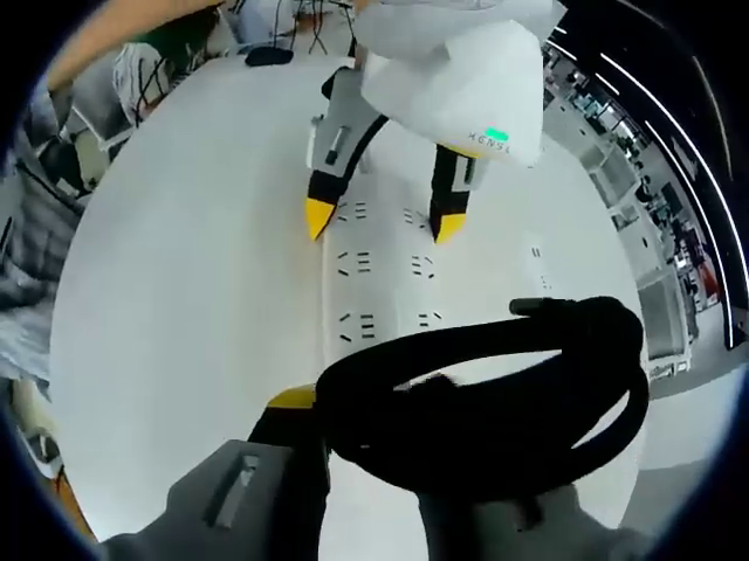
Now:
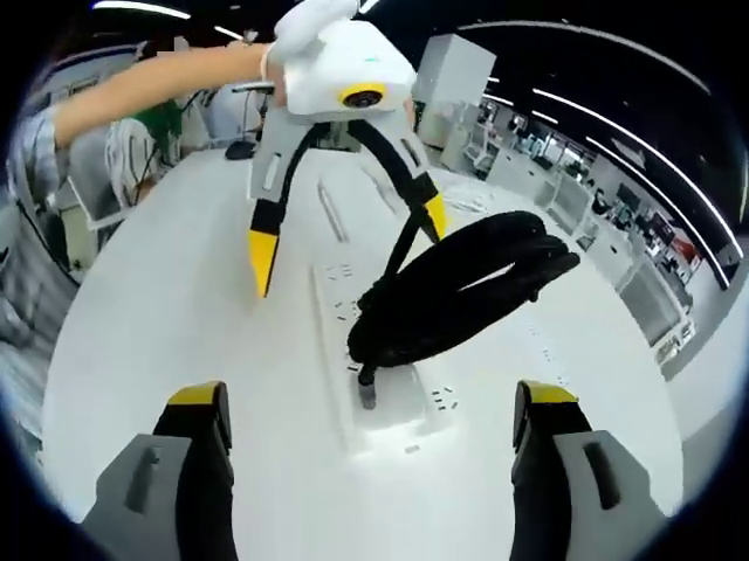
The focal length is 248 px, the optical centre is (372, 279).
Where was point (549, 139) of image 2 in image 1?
[607, 106]
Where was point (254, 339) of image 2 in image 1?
[247, 283]
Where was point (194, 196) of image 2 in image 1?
[203, 110]
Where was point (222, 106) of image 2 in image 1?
[254, 10]
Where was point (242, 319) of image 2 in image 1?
[236, 258]
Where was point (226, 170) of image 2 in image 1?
[248, 78]
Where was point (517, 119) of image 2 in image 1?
[578, 75]
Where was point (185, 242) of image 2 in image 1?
[186, 164]
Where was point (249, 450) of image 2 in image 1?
[233, 405]
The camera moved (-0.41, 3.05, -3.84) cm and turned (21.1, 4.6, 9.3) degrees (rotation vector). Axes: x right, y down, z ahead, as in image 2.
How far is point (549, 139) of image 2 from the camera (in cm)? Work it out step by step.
Match in image 1: (607, 106)
Lens distortion: too large to triangulate
Depth ≈ 301.4 cm
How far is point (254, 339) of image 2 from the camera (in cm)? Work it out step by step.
Match in image 1: (247, 283)
Lens distortion: too large to triangulate
Depth ≈ 19.4 cm
